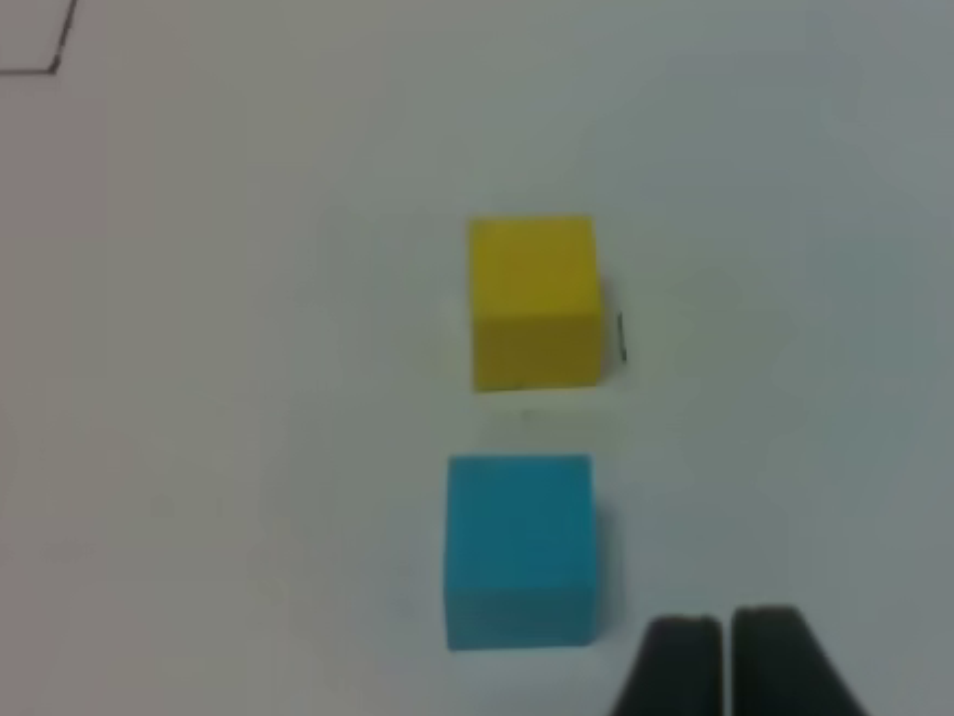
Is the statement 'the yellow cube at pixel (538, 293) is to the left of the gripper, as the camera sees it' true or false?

True.

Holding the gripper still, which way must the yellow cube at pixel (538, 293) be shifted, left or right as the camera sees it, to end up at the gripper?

Right.

